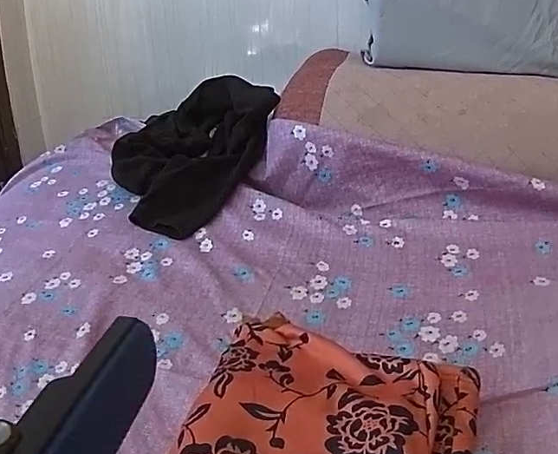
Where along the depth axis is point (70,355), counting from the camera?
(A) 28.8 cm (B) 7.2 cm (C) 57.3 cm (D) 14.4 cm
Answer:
(C) 57.3 cm
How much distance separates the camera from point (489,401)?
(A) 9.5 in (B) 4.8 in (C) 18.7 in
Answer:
(C) 18.7 in
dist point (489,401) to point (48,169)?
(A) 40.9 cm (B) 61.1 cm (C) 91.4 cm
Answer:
(C) 91.4 cm
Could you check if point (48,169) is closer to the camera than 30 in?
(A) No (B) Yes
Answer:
(A) No
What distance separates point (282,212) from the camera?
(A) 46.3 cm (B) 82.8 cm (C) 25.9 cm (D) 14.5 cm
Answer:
(B) 82.8 cm
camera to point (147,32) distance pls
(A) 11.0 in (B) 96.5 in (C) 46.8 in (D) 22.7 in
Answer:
(C) 46.8 in
